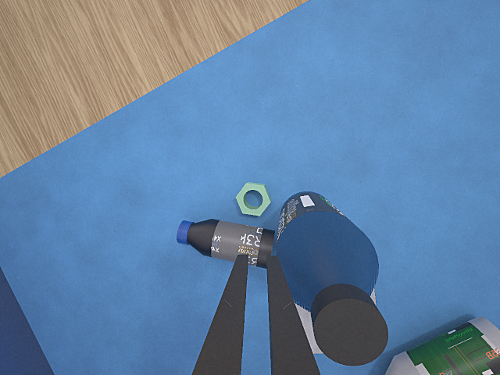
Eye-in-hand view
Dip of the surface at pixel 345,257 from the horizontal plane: 64°
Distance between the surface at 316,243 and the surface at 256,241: 0.146 m
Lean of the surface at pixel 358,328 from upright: 90°
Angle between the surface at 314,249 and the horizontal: 64°
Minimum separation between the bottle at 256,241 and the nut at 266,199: 0.014 m
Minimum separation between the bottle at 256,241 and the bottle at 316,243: 0.008 m
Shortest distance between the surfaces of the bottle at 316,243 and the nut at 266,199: 0.016 m
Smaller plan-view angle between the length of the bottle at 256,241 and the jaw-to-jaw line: 7°
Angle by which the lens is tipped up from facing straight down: 10°
